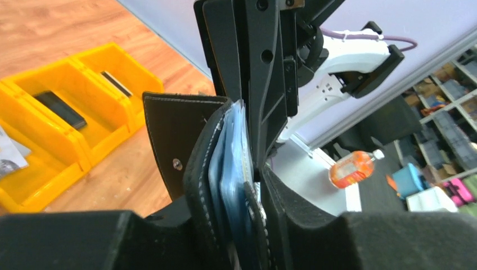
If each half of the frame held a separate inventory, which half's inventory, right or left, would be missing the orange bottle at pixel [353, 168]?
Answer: left
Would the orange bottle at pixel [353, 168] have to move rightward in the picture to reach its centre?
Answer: no
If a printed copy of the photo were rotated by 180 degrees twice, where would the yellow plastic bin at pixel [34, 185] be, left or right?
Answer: left
